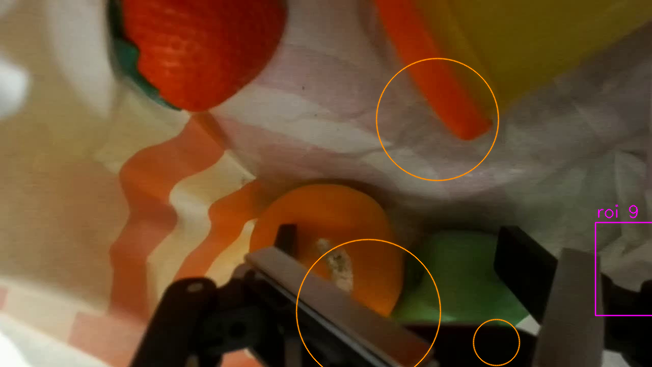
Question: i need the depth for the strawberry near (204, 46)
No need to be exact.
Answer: roughly 5 inches

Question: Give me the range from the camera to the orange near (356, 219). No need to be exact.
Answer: roughly 6 inches

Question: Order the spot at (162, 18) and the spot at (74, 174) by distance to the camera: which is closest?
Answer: the spot at (162, 18)

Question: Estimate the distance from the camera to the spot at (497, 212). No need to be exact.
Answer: roughly 7 inches

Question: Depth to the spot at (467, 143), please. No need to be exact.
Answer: roughly 6 inches

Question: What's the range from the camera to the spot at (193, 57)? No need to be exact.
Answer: roughly 5 inches

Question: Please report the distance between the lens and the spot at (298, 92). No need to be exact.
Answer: roughly 6 inches

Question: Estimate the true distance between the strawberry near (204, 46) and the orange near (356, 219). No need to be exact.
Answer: roughly 3 inches

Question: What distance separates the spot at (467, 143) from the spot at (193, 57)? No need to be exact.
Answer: roughly 4 inches

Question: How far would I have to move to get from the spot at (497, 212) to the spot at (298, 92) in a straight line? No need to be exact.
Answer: roughly 4 inches

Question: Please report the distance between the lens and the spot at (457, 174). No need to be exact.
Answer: roughly 7 inches

